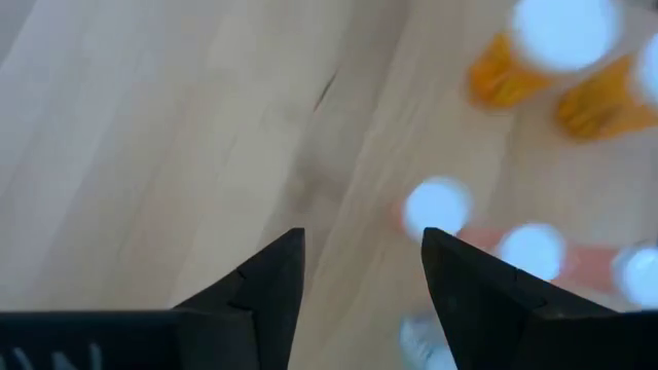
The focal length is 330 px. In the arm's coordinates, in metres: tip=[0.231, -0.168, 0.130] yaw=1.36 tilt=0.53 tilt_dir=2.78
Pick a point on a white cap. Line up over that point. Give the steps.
White cap: at (565, 30)
Going straight down, the gripper lands at: (335, 246)
Offset right in the picture ≈ 0.099 m
Offset up in the picture ≈ 0.097 m
Picture right, in the arm's axes = (cos(yaw), sin(yaw)) = (cos(1.36), sin(1.36)) = (0.209, 0.978)
Picture up, in the arm's axes = (-sin(yaw), cos(yaw)) = (-0.978, 0.209)
Move = offset right * picture right + offset up * picture up = 0.099 * (0.209, 0.978) + 0.097 * (-0.978, 0.209) = (-0.074, 0.117) m
Goal = tip + move = (0.231, -0.168) + (-0.074, 0.117) = (0.157, -0.051) m
Distance to move = sqrt((-0.074)^2 + 0.117^2) = 0.138 m
Lined up to begin with (within 0.02 m)? 0.138 >= 0.02, so no
